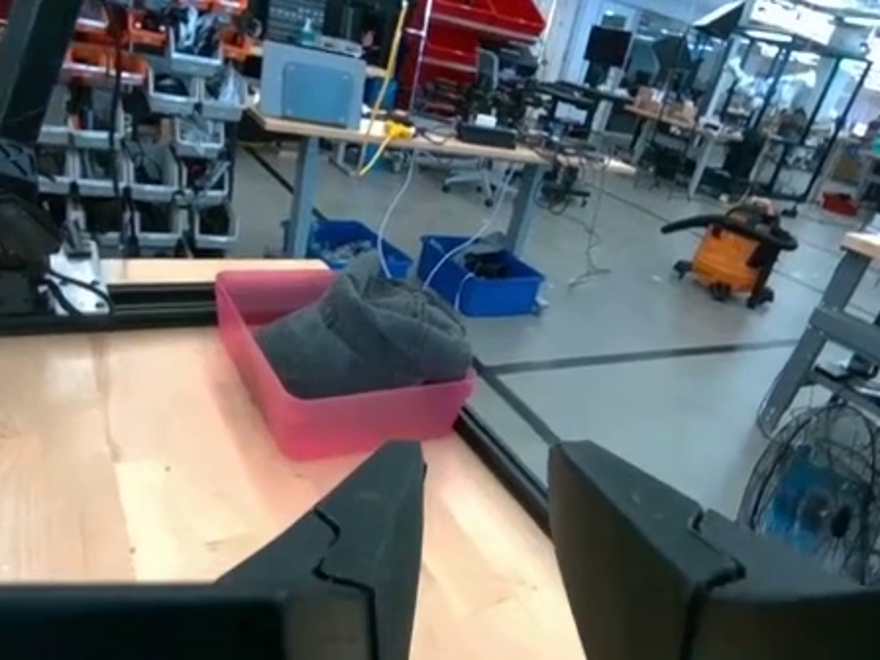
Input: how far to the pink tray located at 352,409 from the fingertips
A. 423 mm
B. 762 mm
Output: A
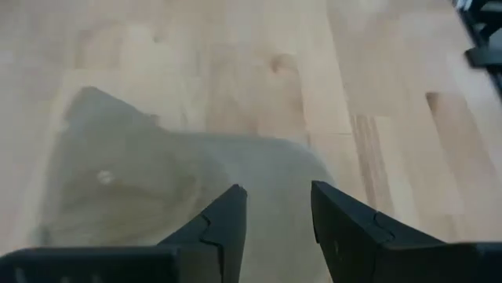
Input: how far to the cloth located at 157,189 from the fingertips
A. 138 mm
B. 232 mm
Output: A
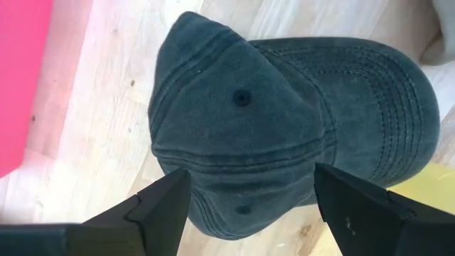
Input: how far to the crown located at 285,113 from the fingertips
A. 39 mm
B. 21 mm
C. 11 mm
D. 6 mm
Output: A
